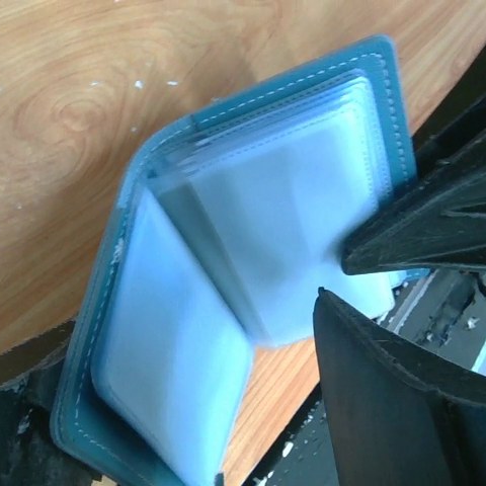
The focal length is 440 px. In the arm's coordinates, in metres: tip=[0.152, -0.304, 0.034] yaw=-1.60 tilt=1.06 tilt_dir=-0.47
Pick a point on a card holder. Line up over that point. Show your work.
Card holder: pixel (267, 172)
Where the gripper would land: (221, 298)
Error right in the image ≈ -0.005 m (measured parallel to the ground, though from here the point appears right of the landing spot)
Error up in the image ≈ 0.039 m
Image right, in the arm's axes = (cos(yaw), sin(yaw)) = (cos(-1.60), sin(-1.60)) = (-0.029, -1.000)
Image up, in the arm's axes = (-sin(yaw), cos(yaw)) = (1.000, -0.029)
Move = error right × image right + error up × image up = -0.005 × (-0.029, -1.000) + 0.039 × (1.000, -0.029) = (0.039, 0.004) m
New position = tip + move = (0.152, -0.304) + (0.039, 0.004) = (0.191, -0.300) m
Length of the move = √(0.039² + 0.004²) = 0.039 m
Lined up already (within 0.02 m)? 0.039 ≥ 0.02, so no
